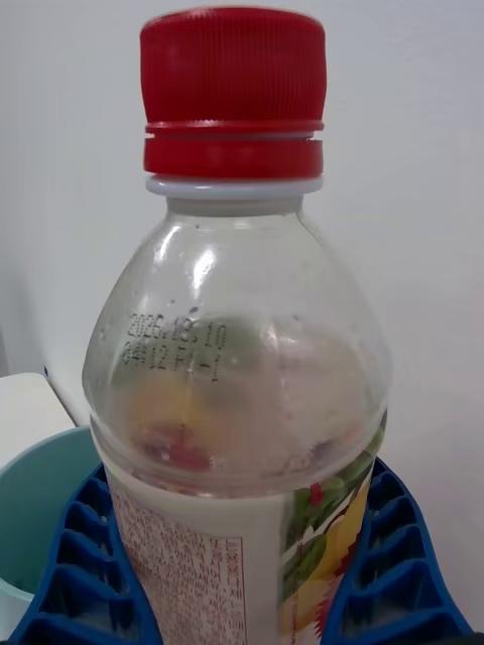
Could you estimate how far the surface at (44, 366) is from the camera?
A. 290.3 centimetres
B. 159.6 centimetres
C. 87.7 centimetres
C

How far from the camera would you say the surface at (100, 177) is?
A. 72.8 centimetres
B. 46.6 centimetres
B

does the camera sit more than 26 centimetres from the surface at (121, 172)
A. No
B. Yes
B

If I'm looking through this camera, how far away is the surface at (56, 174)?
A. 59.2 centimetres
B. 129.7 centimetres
A

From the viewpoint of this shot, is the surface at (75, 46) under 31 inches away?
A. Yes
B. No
A

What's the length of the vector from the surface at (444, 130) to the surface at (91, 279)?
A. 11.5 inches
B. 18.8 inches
B

